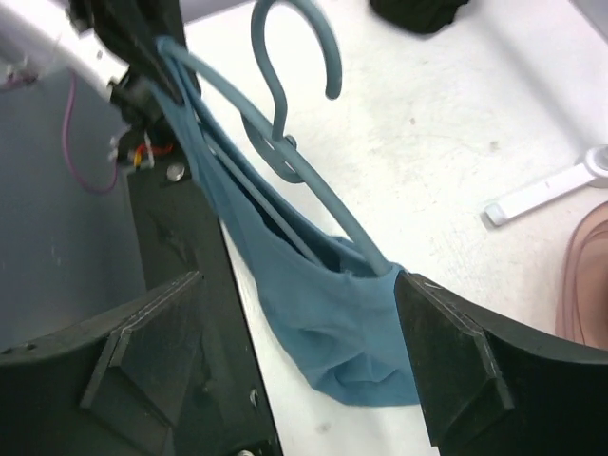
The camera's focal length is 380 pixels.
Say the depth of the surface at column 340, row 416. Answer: 47.2 cm
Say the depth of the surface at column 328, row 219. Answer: 56.9 cm
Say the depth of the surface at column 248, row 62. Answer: 69.9 cm
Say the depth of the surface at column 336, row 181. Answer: 58.9 cm
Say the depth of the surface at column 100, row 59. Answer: 50.5 cm
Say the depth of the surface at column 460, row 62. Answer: 63.8 cm
